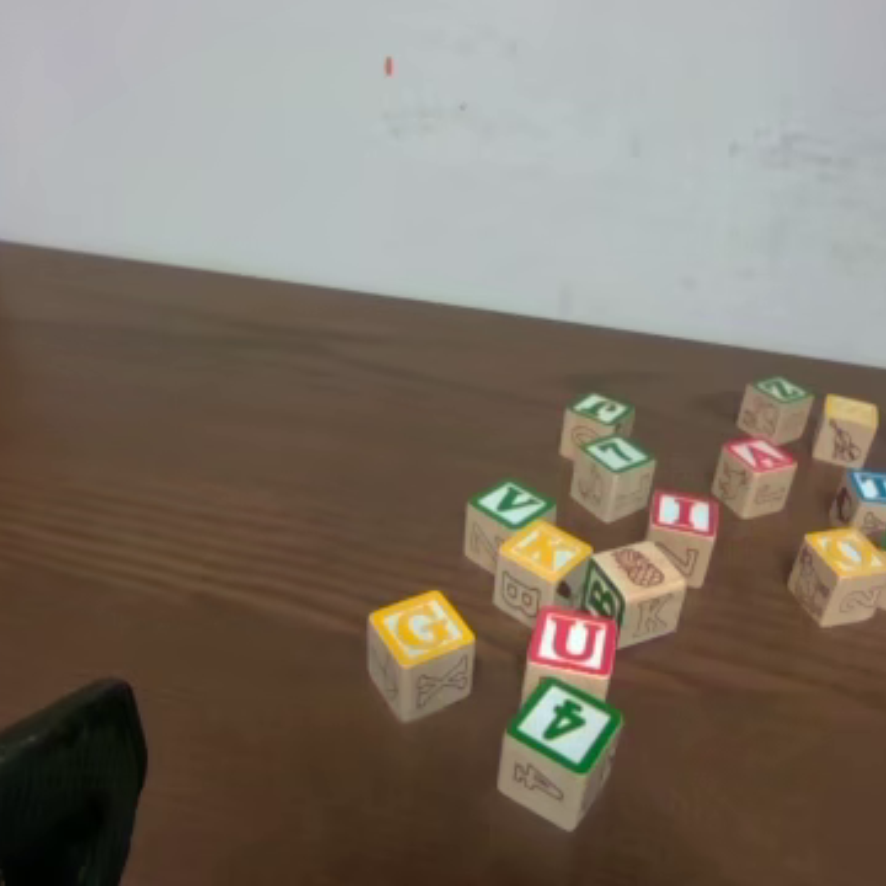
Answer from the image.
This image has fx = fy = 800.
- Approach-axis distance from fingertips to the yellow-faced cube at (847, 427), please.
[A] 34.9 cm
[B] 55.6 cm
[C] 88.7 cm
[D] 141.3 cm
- A
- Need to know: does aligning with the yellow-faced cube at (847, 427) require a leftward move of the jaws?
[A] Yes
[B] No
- B
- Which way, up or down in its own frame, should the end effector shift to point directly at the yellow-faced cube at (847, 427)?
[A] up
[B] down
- B
